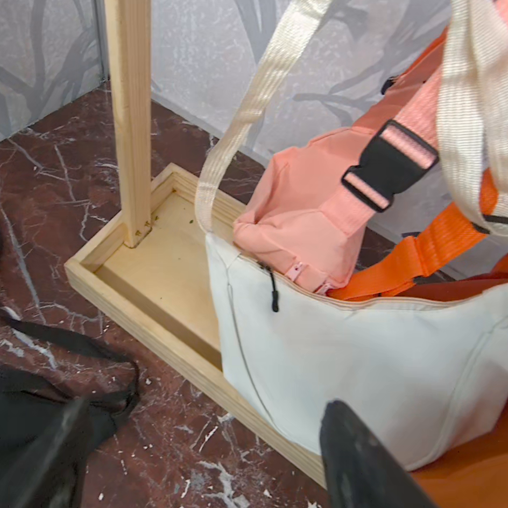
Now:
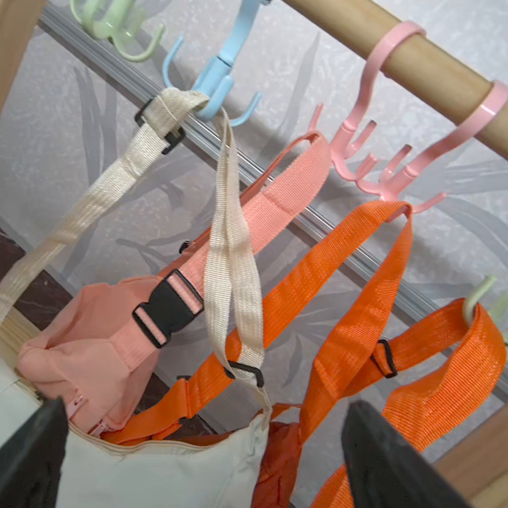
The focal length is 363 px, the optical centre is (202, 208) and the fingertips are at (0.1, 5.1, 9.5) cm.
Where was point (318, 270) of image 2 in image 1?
out of view
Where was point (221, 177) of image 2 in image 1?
out of view
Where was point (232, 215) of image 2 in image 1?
[481, 22]
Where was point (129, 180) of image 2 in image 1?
[311, 24]
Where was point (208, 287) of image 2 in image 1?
[444, 132]
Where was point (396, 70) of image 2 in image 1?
out of view
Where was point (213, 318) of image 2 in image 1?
[456, 171]
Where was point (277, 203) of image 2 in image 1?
out of view
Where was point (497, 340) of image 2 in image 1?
out of view
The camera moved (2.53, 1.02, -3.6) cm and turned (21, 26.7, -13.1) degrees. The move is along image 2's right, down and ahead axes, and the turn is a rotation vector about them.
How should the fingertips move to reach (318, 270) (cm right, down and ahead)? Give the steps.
Same point in image 1: out of view, so can't triangulate
Depth ≈ 30.6 cm
Right of the camera ≈ 9.7 cm
Down from the camera ≈ 4.9 cm
From the fingertips = (right, down, depth) − fingertips = (9.7, 4.9, 30.6) − (0.1, 5.1, 9.5) = (9.6, -0.2, 21.1) cm
Between the fingers? no
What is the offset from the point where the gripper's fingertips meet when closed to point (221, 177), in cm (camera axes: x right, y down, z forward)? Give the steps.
Same point in image 1: out of view, so can't triangulate
Depth ≈ 28.3 cm
Right of the camera ≈ 1.5 cm
Down from the camera ≈ -2.2 cm
From the fingertips = (right, down, depth) − fingertips = (1.5, -2.2, 28.3) − (0.1, 5.1, 9.5) = (1.4, -7.3, 18.8) cm
Between the fingers? no
